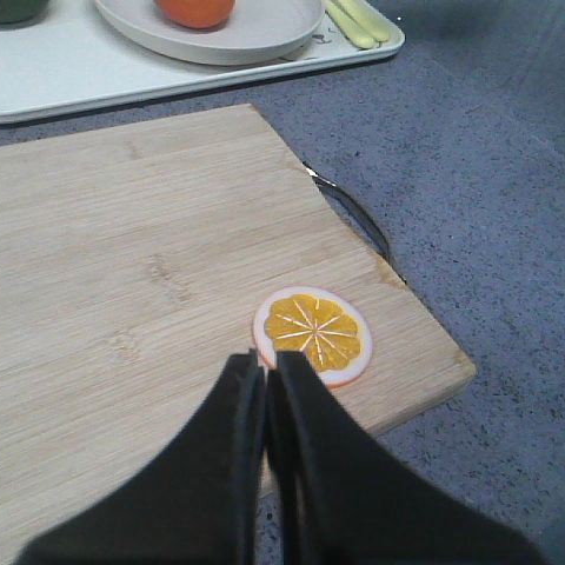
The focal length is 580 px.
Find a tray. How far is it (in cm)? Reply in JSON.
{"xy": [67, 64], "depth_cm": 43.0}
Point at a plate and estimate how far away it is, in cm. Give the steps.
Position in the image: (263, 30)
Edge pixels: (123, 32), (312, 32)
Span in pixels = 312 - 123 = 189 px
True span ≈ 15.1 cm
Depth = focal length × true span / span in pixels = 580 × 15.1 / 189 = 46.3 cm
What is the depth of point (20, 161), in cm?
33.6
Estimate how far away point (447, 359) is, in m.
0.285
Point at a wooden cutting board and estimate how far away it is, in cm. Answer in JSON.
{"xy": [80, 277], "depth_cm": 28.8}
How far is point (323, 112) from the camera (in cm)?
44.0
